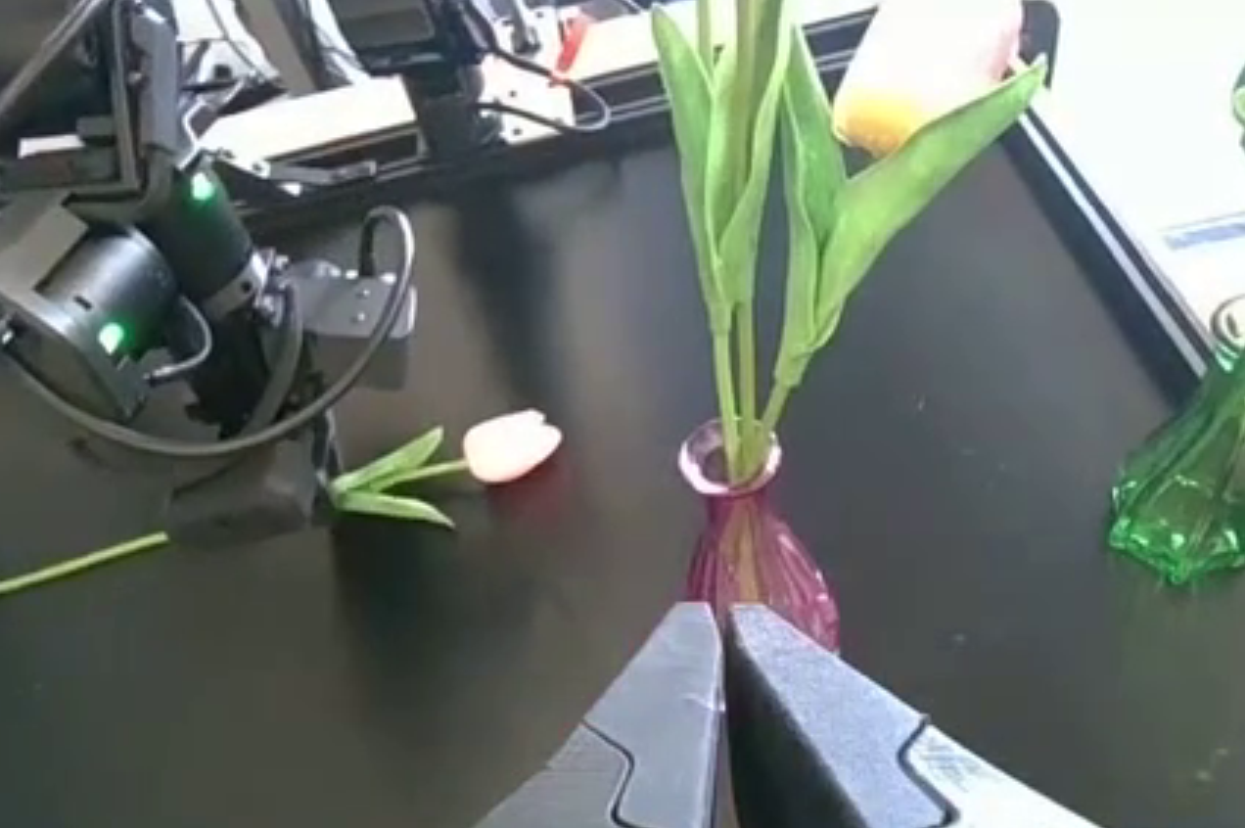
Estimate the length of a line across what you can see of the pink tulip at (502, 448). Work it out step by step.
True size ≈ 4.8 cm
Opposite edges: (468, 466), (550, 425)
Apparent size = √((550 - 468)² + (466 - 425)²) = 92 px
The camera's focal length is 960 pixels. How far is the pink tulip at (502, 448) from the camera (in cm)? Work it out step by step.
Depth = focal length · true size / apparent size = 960 · 4.8 / 92 = 50.1 cm
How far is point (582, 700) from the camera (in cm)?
44.1
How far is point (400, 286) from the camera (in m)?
0.44
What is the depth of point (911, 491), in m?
0.48
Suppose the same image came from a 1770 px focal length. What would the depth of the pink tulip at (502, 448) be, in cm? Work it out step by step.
Depth = focal length · true size / apparent size = 1770 · 4.8 / 92 = 92.3 cm
